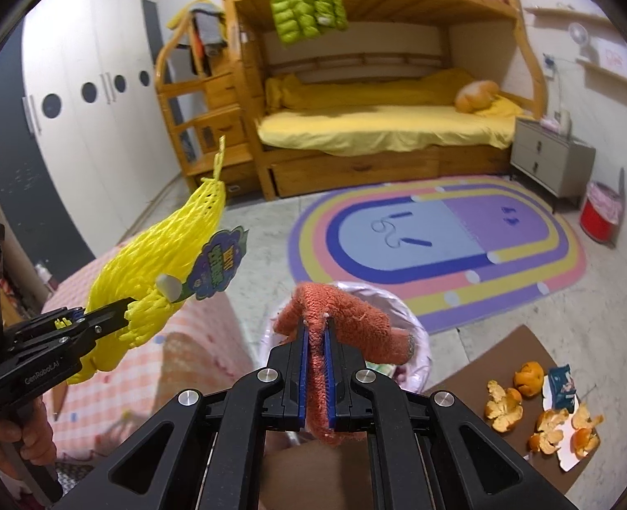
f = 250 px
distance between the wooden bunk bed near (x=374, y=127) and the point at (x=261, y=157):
0.596 meters
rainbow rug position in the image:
(x=435, y=239)
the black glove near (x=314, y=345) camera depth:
not in the image
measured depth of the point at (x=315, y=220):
1.167 meters
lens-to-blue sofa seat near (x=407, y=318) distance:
blue sofa seat not visible
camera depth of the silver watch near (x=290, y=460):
silver watch not found
